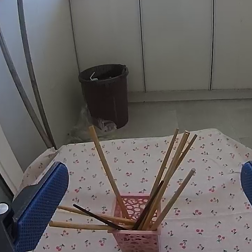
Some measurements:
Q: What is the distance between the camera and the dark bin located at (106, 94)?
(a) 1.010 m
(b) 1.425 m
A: a
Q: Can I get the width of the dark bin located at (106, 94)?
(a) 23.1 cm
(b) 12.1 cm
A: a
